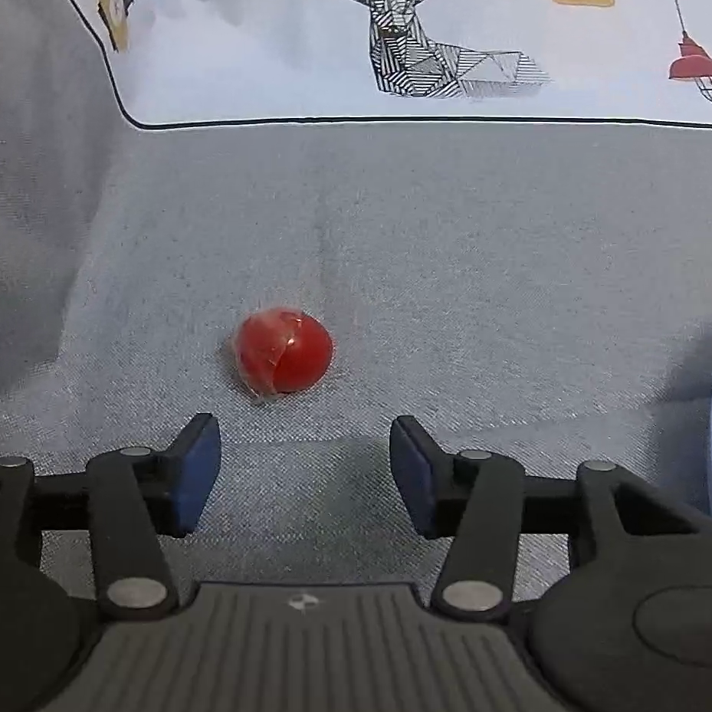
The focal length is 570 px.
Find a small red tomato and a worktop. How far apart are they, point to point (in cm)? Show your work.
Small red tomato: pixel (285, 352), depth ≈ 19.0 cm
Worktop: pixel (479, 253), depth ≈ 24.8 cm
Gap in the image plane ≈ 9.2 cm
Depth gap = 24.8 - 19.0 = 5.8 cm
Total distance = √(gap in the image plane² + depth gap²) = √(9.2² + 5.8²) = 10.9 cm
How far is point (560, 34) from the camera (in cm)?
37.1
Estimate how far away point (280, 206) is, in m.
0.276
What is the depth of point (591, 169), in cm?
29.0
